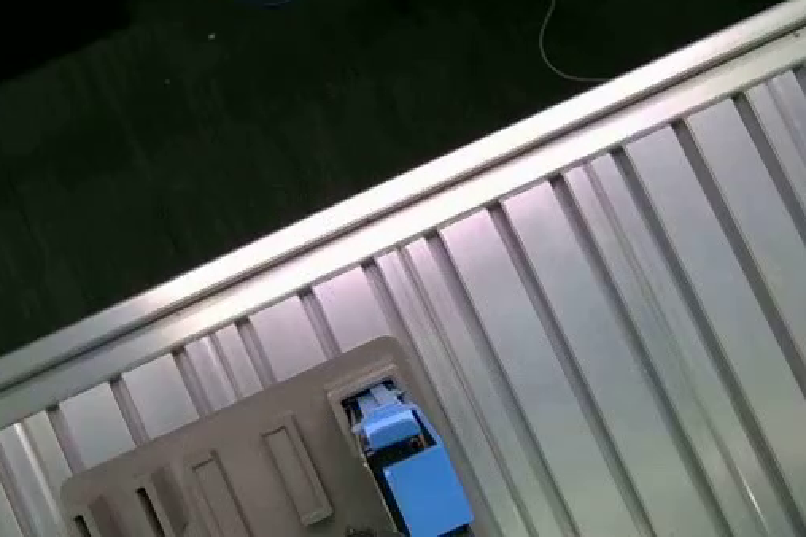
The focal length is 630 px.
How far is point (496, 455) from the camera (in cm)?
35.5
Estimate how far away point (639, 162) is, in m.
0.36
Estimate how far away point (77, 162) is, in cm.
117.8
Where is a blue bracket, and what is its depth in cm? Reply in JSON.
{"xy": [393, 429], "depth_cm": 19.8}
